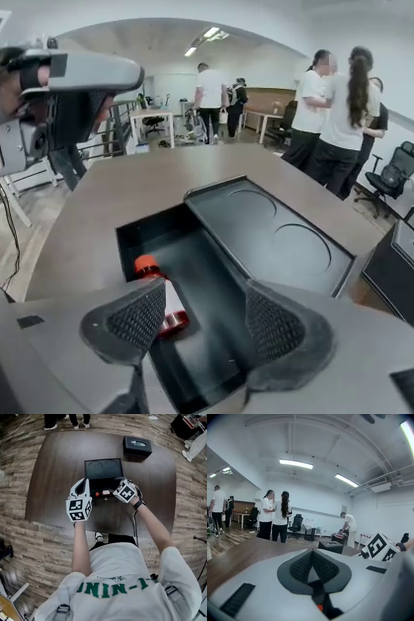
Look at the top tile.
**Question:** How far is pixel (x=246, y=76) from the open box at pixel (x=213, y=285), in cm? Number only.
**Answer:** 618.8

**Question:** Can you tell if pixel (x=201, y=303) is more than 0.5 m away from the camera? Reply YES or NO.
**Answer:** NO

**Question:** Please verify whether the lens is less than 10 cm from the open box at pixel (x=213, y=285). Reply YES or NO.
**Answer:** NO

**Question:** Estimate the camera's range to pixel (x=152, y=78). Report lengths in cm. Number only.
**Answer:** 513.4

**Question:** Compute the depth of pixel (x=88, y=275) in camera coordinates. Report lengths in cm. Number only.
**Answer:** 20.6

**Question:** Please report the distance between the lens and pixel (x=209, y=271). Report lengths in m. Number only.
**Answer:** 0.248

